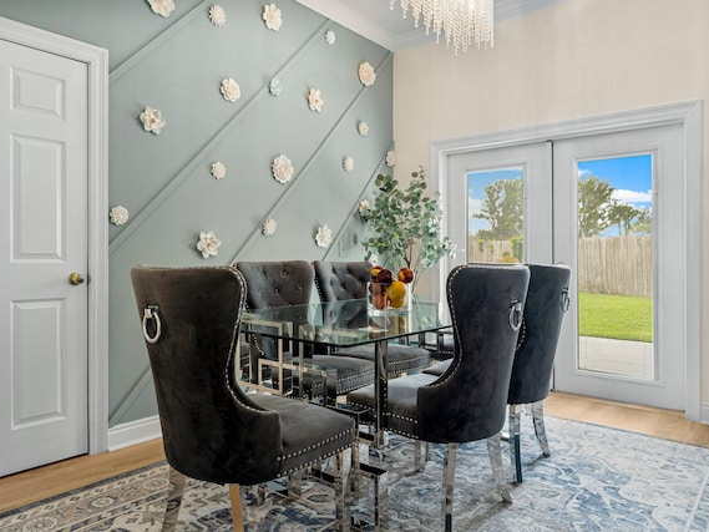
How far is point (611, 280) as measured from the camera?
381cm

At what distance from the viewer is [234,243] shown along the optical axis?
3.40 m

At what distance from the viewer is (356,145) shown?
4.42 m

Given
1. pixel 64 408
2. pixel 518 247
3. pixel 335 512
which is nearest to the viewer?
pixel 335 512

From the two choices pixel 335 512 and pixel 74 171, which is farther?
pixel 74 171

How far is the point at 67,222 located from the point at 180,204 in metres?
0.64

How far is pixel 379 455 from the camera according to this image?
2577mm

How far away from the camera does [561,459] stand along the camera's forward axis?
8.71ft

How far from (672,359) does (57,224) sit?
386 cm

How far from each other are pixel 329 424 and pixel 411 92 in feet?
12.2

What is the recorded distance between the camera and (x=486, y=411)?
6.17ft

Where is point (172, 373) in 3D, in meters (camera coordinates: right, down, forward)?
(-0.52, 0.31, 1.47)

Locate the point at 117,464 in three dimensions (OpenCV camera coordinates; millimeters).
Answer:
(-1190, 995, 2576)

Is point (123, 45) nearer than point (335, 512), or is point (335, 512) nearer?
point (335, 512)

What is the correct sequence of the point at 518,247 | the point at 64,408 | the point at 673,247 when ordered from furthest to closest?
the point at 518,247 → the point at 673,247 → the point at 64,408

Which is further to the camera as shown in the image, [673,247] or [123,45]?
[673,247]

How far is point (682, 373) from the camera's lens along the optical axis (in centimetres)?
351

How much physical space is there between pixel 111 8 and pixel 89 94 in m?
0.49

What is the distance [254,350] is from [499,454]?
1.10 m

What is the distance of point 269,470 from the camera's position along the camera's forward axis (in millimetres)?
1499

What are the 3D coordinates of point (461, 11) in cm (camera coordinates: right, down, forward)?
(54, -127, 262)

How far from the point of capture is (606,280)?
383 cm

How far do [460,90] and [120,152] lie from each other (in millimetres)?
2826
